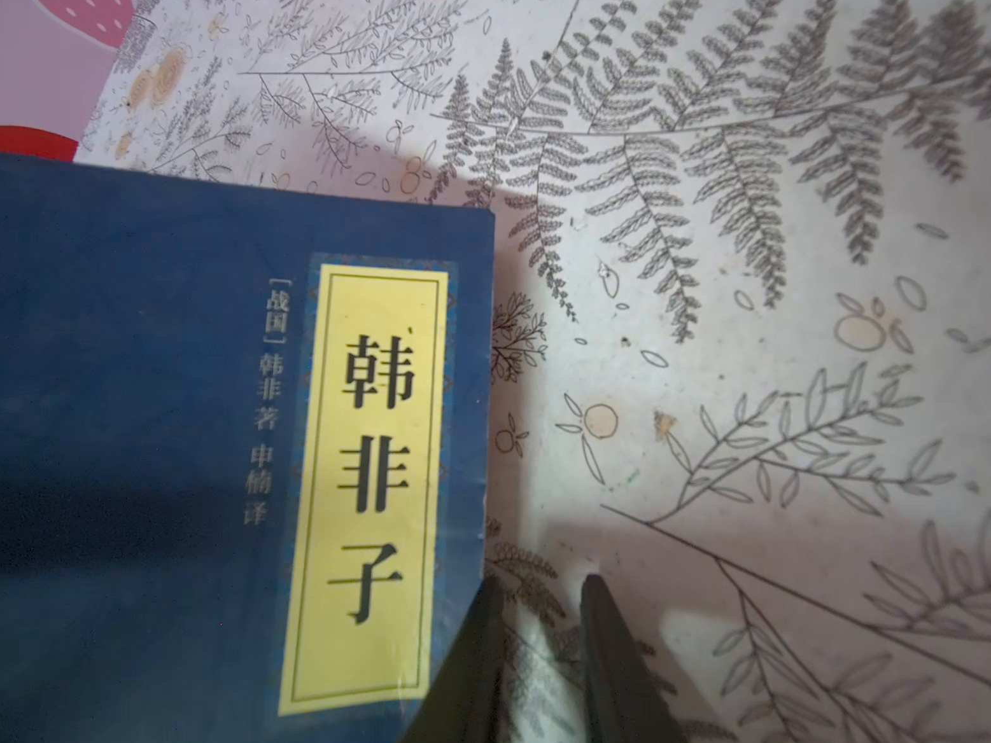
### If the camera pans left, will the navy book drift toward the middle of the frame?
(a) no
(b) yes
b

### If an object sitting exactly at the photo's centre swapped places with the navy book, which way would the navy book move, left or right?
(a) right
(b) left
a

